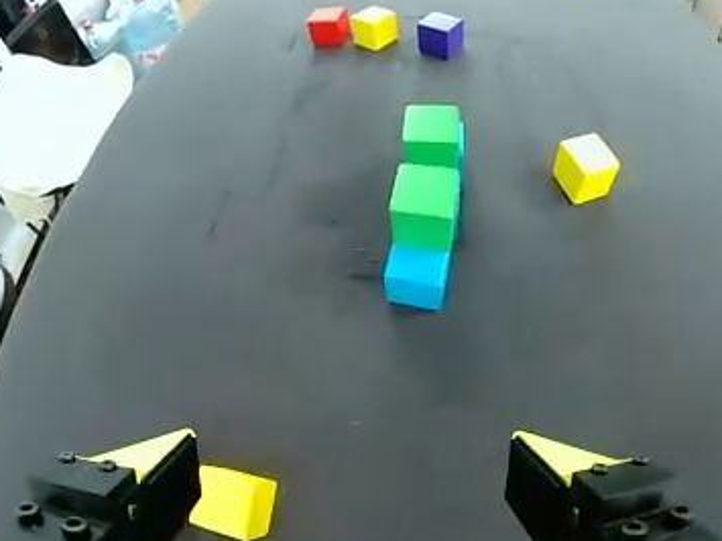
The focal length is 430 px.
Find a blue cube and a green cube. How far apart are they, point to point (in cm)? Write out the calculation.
Blue cube: pixel (415, 271), depth ≈ 21.3 cm
Green cube: pixel (424, 196), depth ≈ 19.8 cm
Gap in the image plane ≈ 3.5 cm
Depth gap = 21.3 - 19.8 = 1.5 cm
Total distance = √(gap in the image plane² + depth gap²) = √(3.5² + 1.5²) = 3.8 cm
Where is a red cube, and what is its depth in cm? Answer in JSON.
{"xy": [328, 23], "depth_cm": 34.7}
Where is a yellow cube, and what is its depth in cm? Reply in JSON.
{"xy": [586, 165], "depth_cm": 22.5}
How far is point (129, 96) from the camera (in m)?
0.402
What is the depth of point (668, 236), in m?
0.228
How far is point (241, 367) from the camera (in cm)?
23.7
